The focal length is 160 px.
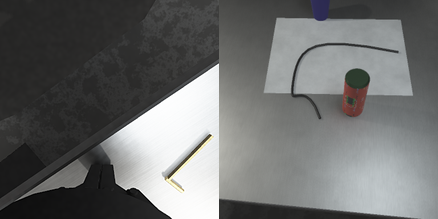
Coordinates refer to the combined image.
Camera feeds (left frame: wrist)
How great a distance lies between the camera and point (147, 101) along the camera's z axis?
5.30 inches

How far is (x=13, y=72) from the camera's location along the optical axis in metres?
0.350

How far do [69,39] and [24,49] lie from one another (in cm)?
12.4

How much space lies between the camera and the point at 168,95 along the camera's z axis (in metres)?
0.118

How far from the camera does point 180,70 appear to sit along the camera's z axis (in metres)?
0.828

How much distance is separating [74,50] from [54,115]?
0.470 metres

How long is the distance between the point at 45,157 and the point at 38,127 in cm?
17.7

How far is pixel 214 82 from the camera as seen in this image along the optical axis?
0.379 ft

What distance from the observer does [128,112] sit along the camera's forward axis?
5.70 inches

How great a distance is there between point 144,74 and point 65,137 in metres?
0.535

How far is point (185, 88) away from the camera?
0.116 metres

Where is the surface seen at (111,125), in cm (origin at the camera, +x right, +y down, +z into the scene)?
(0.2, 1.4, 14.2)

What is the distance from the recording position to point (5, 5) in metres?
0.175

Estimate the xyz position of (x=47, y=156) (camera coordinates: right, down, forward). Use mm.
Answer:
(-346, 258, 922)

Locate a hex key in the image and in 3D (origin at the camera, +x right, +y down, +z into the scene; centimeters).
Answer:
(185,162), at (5.8, 4.1, 12.4)
